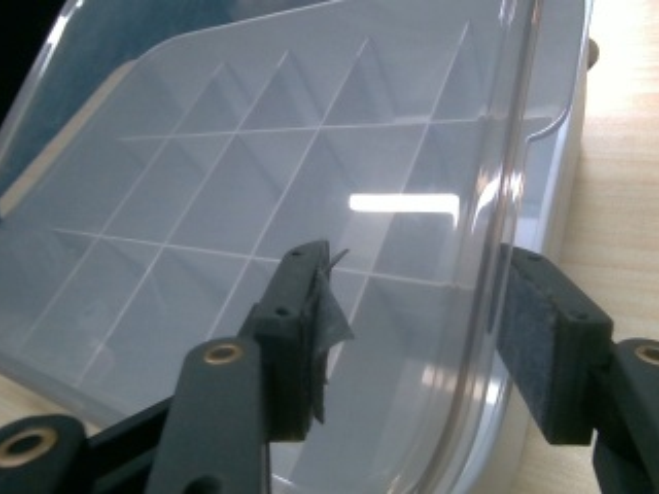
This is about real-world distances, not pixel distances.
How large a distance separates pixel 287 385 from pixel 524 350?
4.4 centimetres

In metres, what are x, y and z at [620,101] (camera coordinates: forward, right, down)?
(0.228, 0.158, -0.079)

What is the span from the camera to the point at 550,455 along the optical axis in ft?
0.53

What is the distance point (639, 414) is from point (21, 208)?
33.8cm

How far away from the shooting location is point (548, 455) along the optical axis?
6.36 inches

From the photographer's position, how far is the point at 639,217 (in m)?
0.19

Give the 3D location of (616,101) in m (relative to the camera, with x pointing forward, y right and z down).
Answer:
(0.229, 0.157, -0.079)

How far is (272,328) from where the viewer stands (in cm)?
7.5

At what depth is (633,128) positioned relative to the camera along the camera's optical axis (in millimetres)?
216

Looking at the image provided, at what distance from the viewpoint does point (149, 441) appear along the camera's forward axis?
2.75 inches

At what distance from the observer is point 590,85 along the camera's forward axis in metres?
0.24

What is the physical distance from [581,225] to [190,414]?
202mm

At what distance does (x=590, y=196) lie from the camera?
0.21 metres

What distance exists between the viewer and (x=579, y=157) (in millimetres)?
222

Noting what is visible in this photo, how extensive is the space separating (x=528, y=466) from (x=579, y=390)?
0.377 ft

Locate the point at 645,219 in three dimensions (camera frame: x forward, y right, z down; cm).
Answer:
(19.0, 14.4, -1.3)

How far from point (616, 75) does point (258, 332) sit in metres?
0.26
